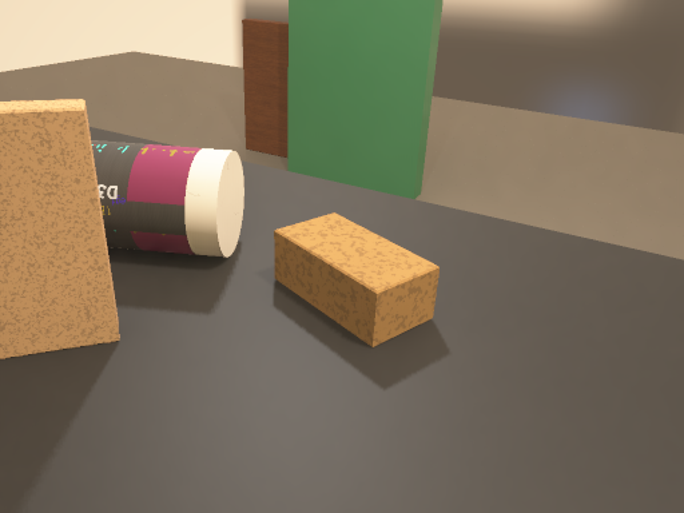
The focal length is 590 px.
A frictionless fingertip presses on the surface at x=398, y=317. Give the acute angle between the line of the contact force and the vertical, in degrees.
About 90°.

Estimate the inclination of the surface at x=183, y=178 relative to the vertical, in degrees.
About 46°.

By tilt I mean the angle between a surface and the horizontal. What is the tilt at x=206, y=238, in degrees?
About 73°.

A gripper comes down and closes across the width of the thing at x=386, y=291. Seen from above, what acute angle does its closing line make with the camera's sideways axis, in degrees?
About 42°.

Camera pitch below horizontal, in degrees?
About 27°.

